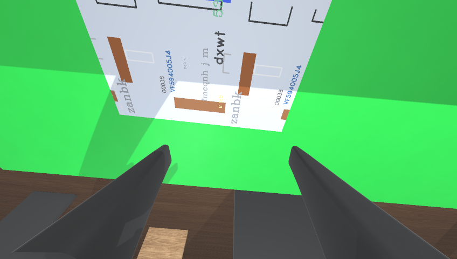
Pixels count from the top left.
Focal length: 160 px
fingertip-to-point at (249, 123) distance: 18.0cm.
tool tip to the sheet of paper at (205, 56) along axis: 15.2cm.
left-right and up-down from the tool axis to the point at (186, 81): 6.7cm left, 1.6cm up.
approach-axis distance from the jaw tips to the point at (186, 81): 15.9cm.
